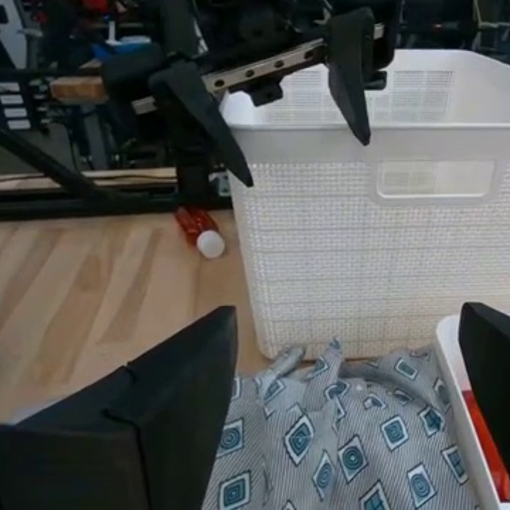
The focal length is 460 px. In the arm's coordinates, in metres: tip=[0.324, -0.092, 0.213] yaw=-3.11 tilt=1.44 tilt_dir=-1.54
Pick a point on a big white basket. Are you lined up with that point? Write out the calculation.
Big white basket: pixel (432, 186)
Spot straight below the gripper: below the image
Offset right in the image ≈ 0.068 m
Offset up in the image ≈ 0.218 m
Image right, in the arm's axes = (cos(yaw), sin(yaw)) = (cos(-3.11), sin(-3.11)) = (-1.000, -0.032)
Image up, in the arm's axes = (-sin(yaw), cos(yaw)) = (0.032, -1.000)
Move = offset right × image right + offset up × image up = 0.068 × (-1.000, -0.032) + 0.218 × (0.032, -1.000) = (-0.061, -0.220) m
Goal = tip + move = (0.324, -0.092) + (-0.061, -0.220) = (0.263, -0.312) m
Distance to move = √((-0.061)² + (-0.220)²) = 0.228 m
Lined up (within 0.02 m)? 0.228 ≥ 0.02, so no
